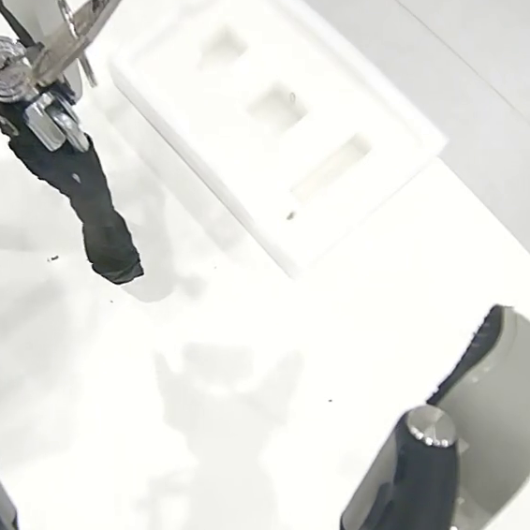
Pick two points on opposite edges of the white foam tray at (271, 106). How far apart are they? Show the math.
Actual span ≈ 21.3 cm
Edges: (199, 174), (346, 40)
Apparent span = √((346 − 199)² + (174 − 40)²) = 199 px
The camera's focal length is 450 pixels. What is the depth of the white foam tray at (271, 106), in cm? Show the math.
Distance = focal length × actual span / apparent span = 450 × 21.3 / 199 = 48.2 cm
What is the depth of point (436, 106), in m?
1.142
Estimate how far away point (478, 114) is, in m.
1.134
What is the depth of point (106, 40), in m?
0.505
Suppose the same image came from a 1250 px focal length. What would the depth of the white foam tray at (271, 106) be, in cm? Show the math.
Distance = focal length × actual span / apparent span = 1250 × 21.3 / 199 = 133.8 cm
